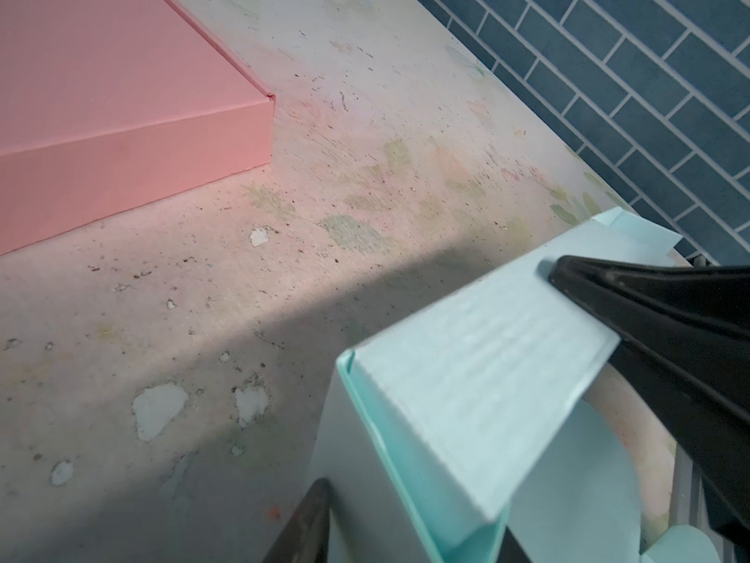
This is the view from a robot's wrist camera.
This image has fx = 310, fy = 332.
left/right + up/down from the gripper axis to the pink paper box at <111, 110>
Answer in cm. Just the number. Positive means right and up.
(-12.4, 9.8)
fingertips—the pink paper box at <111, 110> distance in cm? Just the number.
19.0
